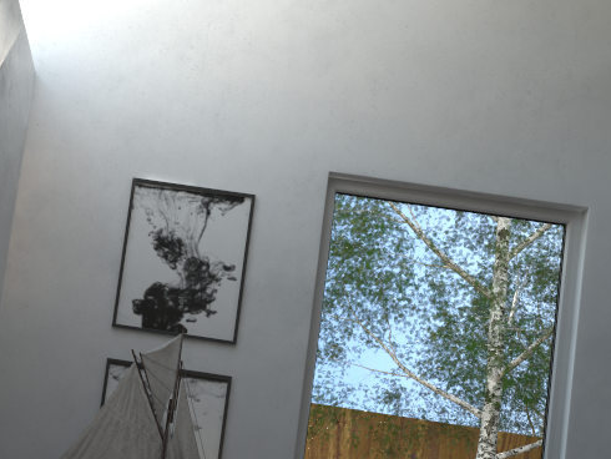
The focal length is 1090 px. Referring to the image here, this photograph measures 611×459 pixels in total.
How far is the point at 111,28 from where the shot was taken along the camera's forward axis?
4.30m

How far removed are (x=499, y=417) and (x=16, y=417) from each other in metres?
1.83

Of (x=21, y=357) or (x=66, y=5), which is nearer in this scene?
(x=21, y=357)

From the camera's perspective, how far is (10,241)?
160 inches

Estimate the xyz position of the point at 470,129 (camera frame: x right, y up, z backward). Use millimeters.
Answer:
(615, 374, -4438)

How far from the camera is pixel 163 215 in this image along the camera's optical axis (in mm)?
4169

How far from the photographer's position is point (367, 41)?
4.45 m

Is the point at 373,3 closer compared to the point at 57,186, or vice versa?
the point at 57,186

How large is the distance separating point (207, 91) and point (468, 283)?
1.24 metres

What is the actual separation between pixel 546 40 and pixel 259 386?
1748mm

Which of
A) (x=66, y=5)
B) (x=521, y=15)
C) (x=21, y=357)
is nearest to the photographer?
(x=21, y=357)

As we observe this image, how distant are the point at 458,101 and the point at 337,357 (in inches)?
42.9

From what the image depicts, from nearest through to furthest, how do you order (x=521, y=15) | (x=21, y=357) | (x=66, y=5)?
(x=21, y=357) → (x=66, y=5) → (x=521, y=15)

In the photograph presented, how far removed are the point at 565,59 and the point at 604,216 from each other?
0.63 metres

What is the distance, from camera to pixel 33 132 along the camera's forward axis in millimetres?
4164

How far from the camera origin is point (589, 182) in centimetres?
447

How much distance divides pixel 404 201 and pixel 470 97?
466 mm

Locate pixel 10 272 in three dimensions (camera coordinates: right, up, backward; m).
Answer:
(-1.11, -0.16, -4.04)

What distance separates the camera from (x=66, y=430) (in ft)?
13.0

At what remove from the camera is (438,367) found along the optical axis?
4.32 meters

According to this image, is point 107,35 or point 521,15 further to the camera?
point 521,15

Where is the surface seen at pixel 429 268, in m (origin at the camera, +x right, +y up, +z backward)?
(0.46, -0.16, -4.39)

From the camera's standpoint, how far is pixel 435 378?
4.31 meters
